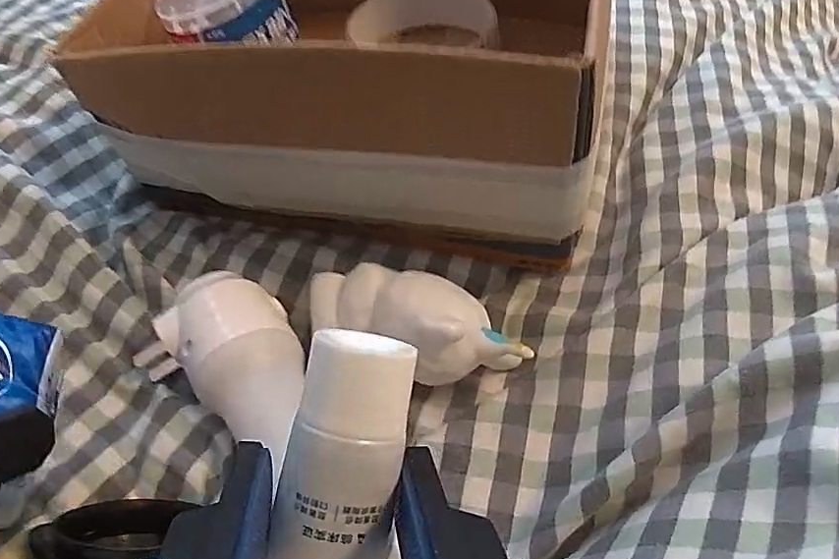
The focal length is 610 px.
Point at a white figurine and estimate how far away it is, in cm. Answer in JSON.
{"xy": [418, 308], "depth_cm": 19.9}
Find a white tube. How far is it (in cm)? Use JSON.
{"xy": [330, 527], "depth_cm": 10.0}
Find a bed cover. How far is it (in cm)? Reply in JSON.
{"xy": [815, 398], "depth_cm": 13.5}
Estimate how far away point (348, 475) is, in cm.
10.0
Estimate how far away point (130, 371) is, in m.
0.24
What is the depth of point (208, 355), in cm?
20.7
